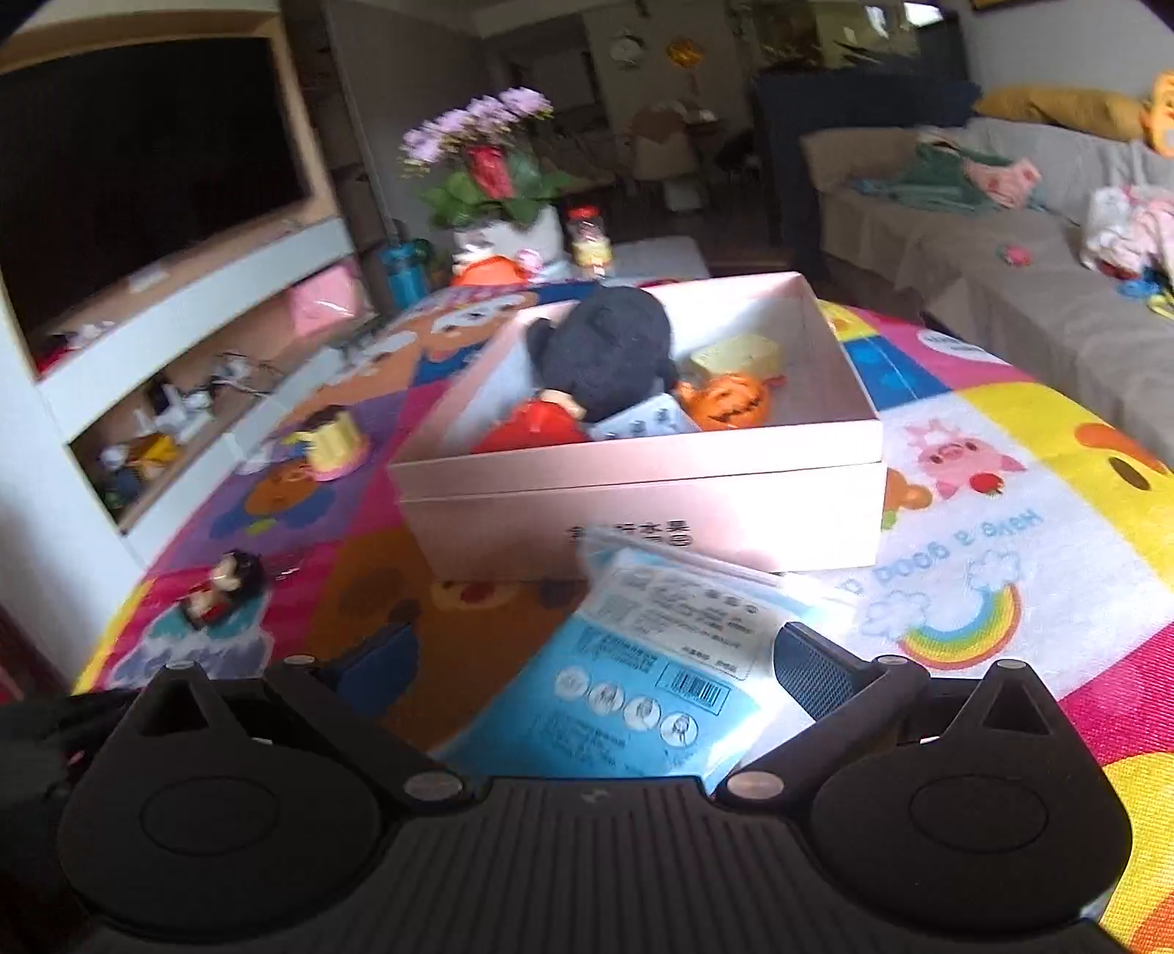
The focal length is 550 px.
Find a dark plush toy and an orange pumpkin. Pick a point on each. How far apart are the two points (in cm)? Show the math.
Dark plush toy: at (605, 356), depth ≈ 30.3 cm
Orange pumpkin: at (731, 402), depth ≈ 26.8 cm
Offset in the image plane ≈ 7.0 cm
Depth offset = 30.3 − 26.8 = 3.5 cm
Total distance = √(offset in the image plane² + depth offset²) = √(7.0² + 3.5²) = 7.8 cm
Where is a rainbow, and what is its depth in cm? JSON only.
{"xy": [992, 627], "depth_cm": 15.7}
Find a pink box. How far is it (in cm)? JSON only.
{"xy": [792, 492], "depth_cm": 18.9}
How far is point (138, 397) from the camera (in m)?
1.437
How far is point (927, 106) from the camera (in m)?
1.383
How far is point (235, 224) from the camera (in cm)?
165.9
